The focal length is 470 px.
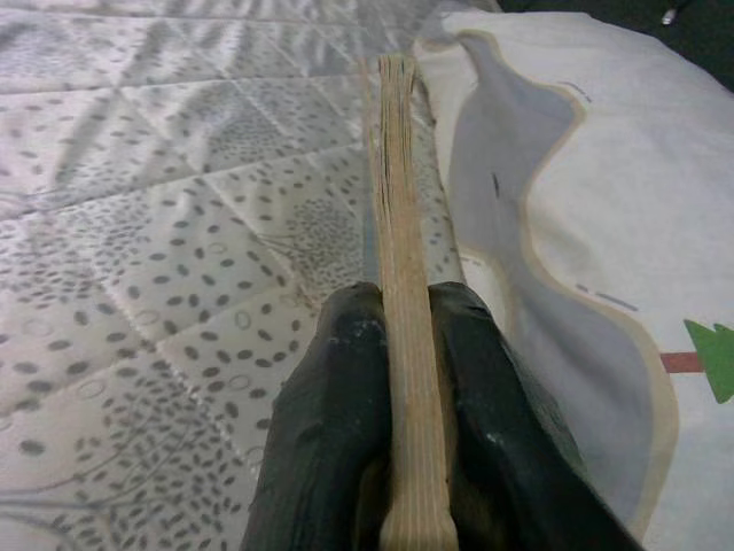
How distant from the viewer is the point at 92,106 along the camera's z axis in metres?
0.32

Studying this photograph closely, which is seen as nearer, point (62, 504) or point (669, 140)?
point (62, 504)

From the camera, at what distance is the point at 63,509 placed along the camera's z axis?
0.18m

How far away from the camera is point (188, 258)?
273 mm

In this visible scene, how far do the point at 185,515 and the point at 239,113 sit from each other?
30.4 centimetres

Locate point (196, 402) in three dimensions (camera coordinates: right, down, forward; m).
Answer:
(-0.083, 0.060, 0.221)

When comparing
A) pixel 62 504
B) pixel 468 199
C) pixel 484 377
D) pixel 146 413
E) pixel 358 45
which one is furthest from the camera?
pixel 358 45

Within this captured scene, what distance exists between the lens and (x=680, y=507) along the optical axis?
0.19m

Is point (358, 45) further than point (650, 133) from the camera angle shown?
Yes

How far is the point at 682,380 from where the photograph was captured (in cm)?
21.4

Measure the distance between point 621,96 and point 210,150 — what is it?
0.30m

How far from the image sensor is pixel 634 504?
20.1cm

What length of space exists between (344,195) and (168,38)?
21.5 cm

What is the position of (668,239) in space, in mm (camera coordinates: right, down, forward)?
(166, -21, 259)

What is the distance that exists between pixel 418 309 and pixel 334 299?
1.5 cm

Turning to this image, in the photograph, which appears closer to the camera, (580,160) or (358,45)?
(580,160)

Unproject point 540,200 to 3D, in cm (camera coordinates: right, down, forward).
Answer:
(11.2, -5.0, 30.6)

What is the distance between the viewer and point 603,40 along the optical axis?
1.309 feet

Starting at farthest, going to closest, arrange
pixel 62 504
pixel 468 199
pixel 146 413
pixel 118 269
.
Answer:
pixel 468 199 > pixel 118 269 > pixel 146 413 > pixel 62 504

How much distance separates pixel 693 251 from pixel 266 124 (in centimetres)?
31.7

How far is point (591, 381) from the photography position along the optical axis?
0.24 meters

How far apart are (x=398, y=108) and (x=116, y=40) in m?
0.36

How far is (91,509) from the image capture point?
0.18 metres
